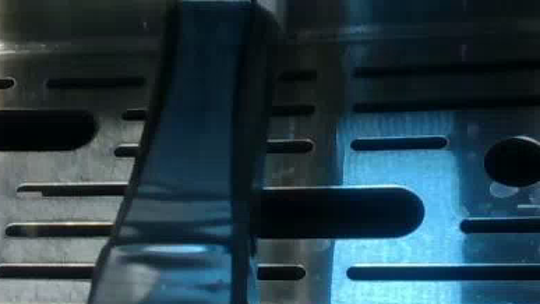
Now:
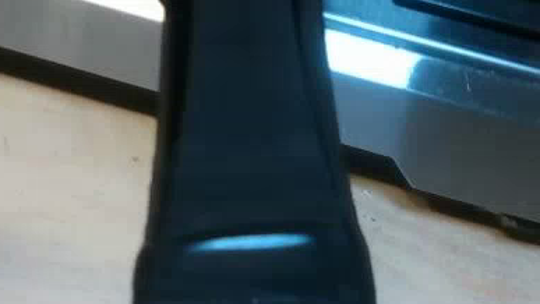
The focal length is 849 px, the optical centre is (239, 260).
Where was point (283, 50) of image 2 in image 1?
moved
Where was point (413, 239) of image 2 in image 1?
out of view
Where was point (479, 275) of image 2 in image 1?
out of view
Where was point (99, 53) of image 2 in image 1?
out of view
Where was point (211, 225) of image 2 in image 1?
moved
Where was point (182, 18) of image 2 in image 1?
moved
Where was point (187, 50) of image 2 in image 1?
moved
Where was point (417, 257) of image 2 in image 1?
out of view
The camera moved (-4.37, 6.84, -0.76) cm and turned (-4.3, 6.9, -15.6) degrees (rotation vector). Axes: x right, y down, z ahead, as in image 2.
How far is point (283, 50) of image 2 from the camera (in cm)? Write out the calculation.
Match in image 1: it moved, so can't triangulate
Depth by eye: about 10.3 cm
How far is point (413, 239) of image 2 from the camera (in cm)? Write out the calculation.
Match in image 1: out of view, so can't triangulate
Depth by eye: about 28.6 cm
